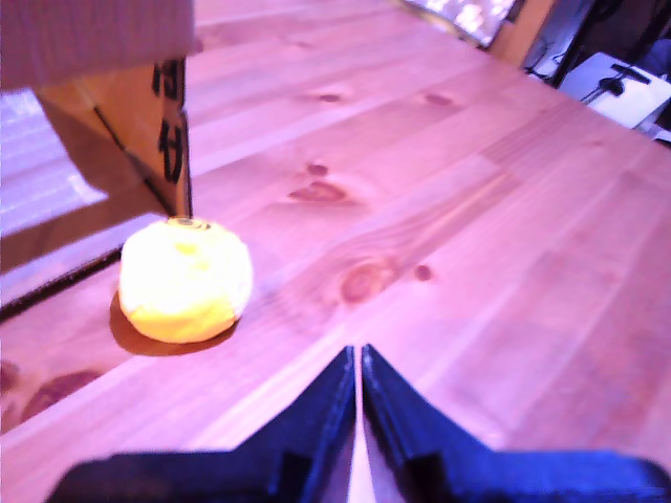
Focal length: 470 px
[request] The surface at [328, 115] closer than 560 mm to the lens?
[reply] yes
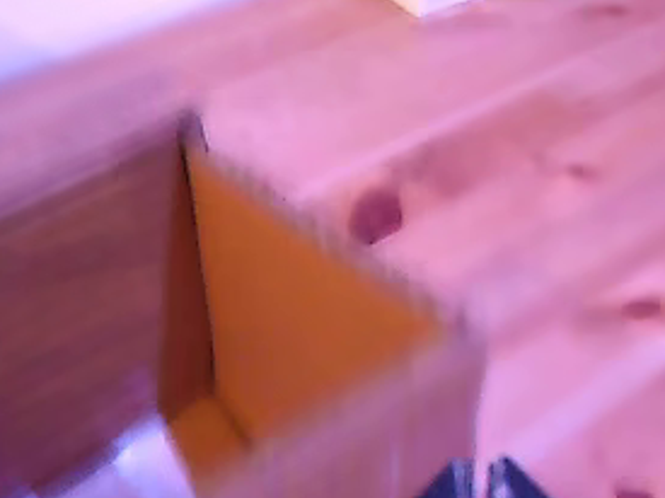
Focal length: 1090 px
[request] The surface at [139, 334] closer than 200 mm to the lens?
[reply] no
